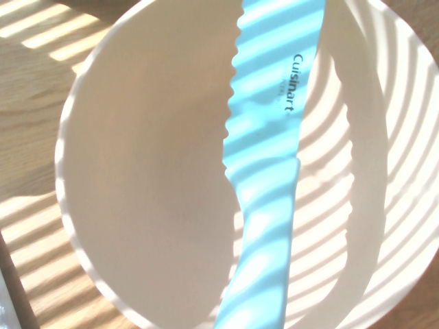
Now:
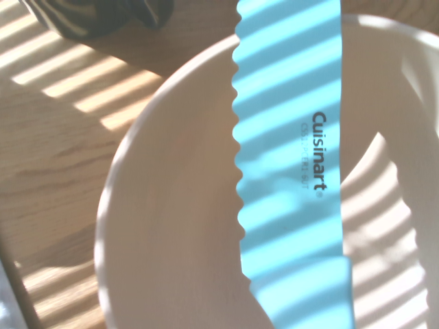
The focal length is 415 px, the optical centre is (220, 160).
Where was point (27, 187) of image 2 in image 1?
[3, 124]
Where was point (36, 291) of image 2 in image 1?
[4, 219]
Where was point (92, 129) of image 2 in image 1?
[64, 75]
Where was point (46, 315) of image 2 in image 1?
[12, 240]
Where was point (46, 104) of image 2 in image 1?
[25, 54]
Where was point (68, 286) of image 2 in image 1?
[35, 213]
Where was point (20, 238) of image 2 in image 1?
out of view
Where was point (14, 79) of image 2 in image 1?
out of view
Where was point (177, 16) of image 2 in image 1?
out of view
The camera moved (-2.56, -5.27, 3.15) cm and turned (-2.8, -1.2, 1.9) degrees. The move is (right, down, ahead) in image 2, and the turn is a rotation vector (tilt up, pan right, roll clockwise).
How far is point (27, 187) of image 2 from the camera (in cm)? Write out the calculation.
In image 1: (3, 124)
Lens distortion: small
With the camera's turn undone = (3, 124) rotated by (2.8, 1.2, -1.9) degrees = (12, 111)
Shift in y = 111 - 187 = -76 px
Pixels from centre = 111 - 160 = -49 px
Depth = (focal length × move down - pixels from centre × move ahead) / shift = (415 × (-5.27) - (-49) × 3.15) / (-76) = (-2187.05 - (-154.35)) / (-76) = -2032.7 / (-76) = 26.7 cm
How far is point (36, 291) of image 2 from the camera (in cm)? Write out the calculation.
In image 1: (4, 219)
Lens distortion: small
With the camera's turn undone = (4, 219) rotated by (2.8, 1.2, -1.9) degrees = (18, 205)
Shift in y = 205 - 291 = -86 px
Pixels from centre = 205 - 160 = 45 px
Depth = (focal length × move down - pixels from centre × move ahead) / shift = (415 × (-5.27) - 45 × 3.15) / (-86) = (-2187.05 - 141.75) / (-86) = -2328.8 / (-86) = 27.1 cm
